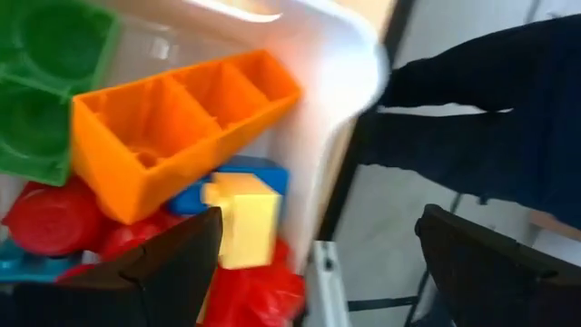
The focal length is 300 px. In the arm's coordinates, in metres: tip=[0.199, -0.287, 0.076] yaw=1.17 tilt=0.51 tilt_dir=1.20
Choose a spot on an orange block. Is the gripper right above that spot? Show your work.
Orange block: at (182, 127)
Where the gripper would land: (267, 177)
Error right in the picture ~ -0.040 m
Error up in the picture ~ 0.033 m
Picture right, in the arm's axes = (cos(yaw), sin(yaw)) = (cos(1.17), sin(1.17)) = (0.390, 0.921)
Picture up, in the arm's axes = (-sin(yaw), cos(yaw)) = (-0.921, 0.390)
Move = error right * picture right + error up * picture up = -0.040 * (0.390, 0.921) + 0.033 * (-0.921, 0.390) = (-0.046, -0.024) m
Goal = tip + move = (0.199, -0.287) + (-0.046, -0.024) = (0.153, -0.311) m
Distance to move = sqrt((-0.046)**2 + (-0.024)**2) = 0.052 m
Lined up (within 0.02 m)? 0.052 >= 0.02, so no
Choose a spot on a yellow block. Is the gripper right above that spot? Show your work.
Yellow block: at (245, 218)
Where the gripper would land: (267, 177)
Error right in the picture ~ -0.022 m
Error up in the picture ~ -0.004 m
Picture right, in the arm's axes = (cos(yaw), sin(yaw)) = (cos(1.17), sin(1.17)) = (0.390, 0.921)
Picture up, in the arm's axes = (-sin(yaw), cos(yaw)) = (-0.921, 0.390)
Move = error right * picture right + error up * picture up = -0.022 * (0.390, 0.921) + (-0.004) * (-0.921, 0.390) = (-0.005, -0.022) m
Goal = tip + move = (0.199, -0.287) + (-0.005, -0.022) = (0.194, -0.309) m
Distance to move = sqrt((-0.005)**2 + (-0.022)**2) = 0.023 m
Lined up (within 0.02 m)? 0.023 >= 0.02, so no
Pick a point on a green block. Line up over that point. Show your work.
Green block: at (41, 82)
Where the gripper would land: (267, 177)
Error right in the picture ~ -0.079 m
Error up in the picture ~ 0.049 m
Picture right, in the arm's axes = (cos(yaw), sin(yaw)) = (cos(1.17), sin(1.17)) = (0.390, 0.921)
Picture up, in the arm's axes = (-sin(yaw), cos(yaw)) = (-0.921, 0.390)
Move = error right * picture right + error up * picture up = -0.079 * (0.390, 0.921) + 0.049 * (-0.921, 0.390) = (-0.076, -0.054) m
Goal = tip + move = (0.199, -0.287) + (-0.076, -0.054) = (0.123, -0.341) m
Distance to move = sqrt((-0.076)**2 + (-0.054)**2) = 0.093 m
Lined up already (within 0.02 m)? 0.093 >= 0.02, so no
